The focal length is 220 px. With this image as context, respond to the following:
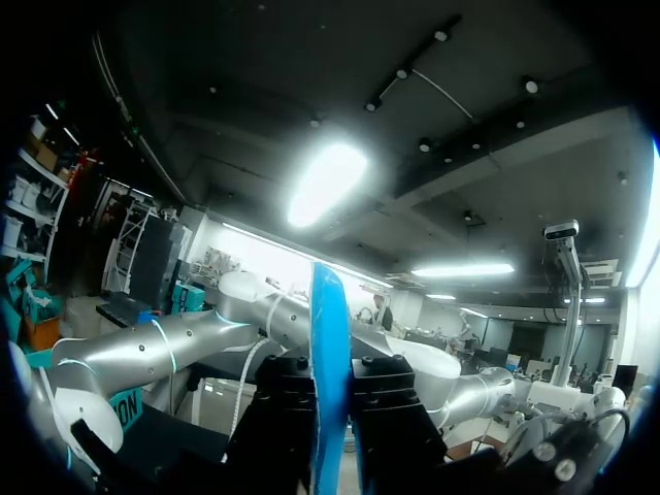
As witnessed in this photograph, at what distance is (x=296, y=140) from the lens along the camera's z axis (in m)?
2.285

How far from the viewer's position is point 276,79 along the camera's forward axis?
148.6 cm

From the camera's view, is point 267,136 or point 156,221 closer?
point 156,221

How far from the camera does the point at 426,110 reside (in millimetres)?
1427

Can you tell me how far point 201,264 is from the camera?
4.748 m

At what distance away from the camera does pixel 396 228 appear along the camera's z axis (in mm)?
3808

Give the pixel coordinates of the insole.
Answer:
[330, 341]

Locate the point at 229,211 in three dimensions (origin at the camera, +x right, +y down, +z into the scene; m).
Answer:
(-2.582, -1.011, 4.665)

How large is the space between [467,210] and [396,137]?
1555 millimetres

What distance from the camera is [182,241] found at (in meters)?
1.486

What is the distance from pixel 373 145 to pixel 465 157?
966 millimetres

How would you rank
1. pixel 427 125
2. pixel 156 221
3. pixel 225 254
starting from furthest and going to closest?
pixel 225 254, pixel 427 125, pixel 156 221

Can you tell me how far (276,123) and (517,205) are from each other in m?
3.088

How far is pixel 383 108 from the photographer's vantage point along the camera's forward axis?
1.576 meters

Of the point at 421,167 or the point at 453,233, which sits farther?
the point at 453,233

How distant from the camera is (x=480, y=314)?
18.246 feet

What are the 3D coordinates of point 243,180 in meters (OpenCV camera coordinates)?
(-1.791, -1.398, 3.712)

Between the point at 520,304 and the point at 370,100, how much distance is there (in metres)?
7.032
